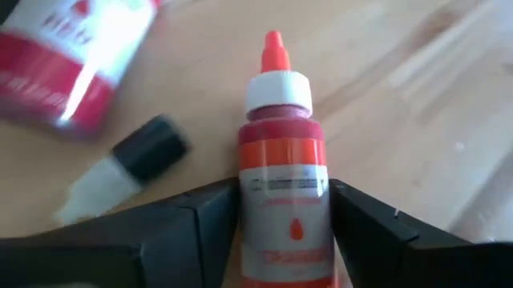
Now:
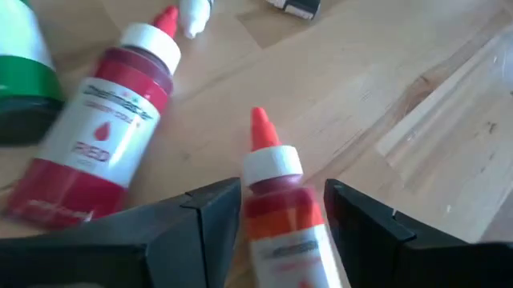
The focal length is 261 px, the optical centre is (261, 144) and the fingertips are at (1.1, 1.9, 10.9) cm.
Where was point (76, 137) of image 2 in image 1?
[48, 9]
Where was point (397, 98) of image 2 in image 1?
[412, 29]
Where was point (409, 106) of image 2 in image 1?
[424, 39]
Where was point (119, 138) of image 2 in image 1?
[102, 20]
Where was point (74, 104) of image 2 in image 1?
out of view
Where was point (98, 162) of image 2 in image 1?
[76, 43]
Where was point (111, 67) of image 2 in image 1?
out of view
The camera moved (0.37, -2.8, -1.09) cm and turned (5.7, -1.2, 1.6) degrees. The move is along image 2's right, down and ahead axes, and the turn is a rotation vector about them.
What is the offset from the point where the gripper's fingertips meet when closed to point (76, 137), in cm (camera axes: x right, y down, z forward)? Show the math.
In image 1: (48, 9)
Lens distortion: small
With the camera's turn undone = (48, 9) rotated by (-5.7, 1.2, -1.6) degrees = (63, 48)
Disparity in y = 48 - 137 = -89 px
Pixels from centre = 48 - 144 = -96 px
Depth = (focal length · move down - pixels from centre · move ahead) / disparity = (261 · (-2.8) - (-96) · (-1.09)) / (-89) = (-730.8 - 104.64) / (-89) = -835.44 / (-89) = 9.4 cm
Right of the camera = (x - centre x) · depth / focal length = (76 - 261) · 9.4 / 261 = -6.7 cm
Down from the camera = (y - centre y) · depth / focal length = (137 - 144) · 9.4 / 261 = -0.3 cm
Offset = (right, down, depth) - fingertips = (-6.7, -0.3, 9.4) - (1.1, 1.9, 10.9) = (-7.8, -2.2, -1.5) cm
Would closing now pinch that exact spot? no
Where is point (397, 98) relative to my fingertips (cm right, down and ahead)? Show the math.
In image 1: (412, 29)
Lens distortion: small
With the camera's turn undone = (412, 29) rotated by (-5.7, 1.2, -1.6) degrees = (411, 54)
Disparity in y = 54 - 98 = -44 px
Pixels from centre = 54 - 144 = -90 px
Depth = (focal length · move down - pixels from centre · move ahead) / disparity = (261 · (-2.8) - (-90) · (-1.09)) / (-44) = (-730.8 - 98.1) / (-44) = -828.9 / (-44) = 18.8 cm
Right of the camera = (x - centre x) · depth / focal length = (397 - 261) · 18.8 / 261 = 9.8 cm
Down from the camera = (y - centre y) · depth / focal length = (98 - 144) · 18.8 / 261 = -3.3 cm
Offset = (right, down, depth) - fingertips = (9.8, -3.3, 18.8) - (1.1, 1.9, 10.9) = (8.7, -5.2, 7.9) cm
Would closing now pinch that exact spot? no
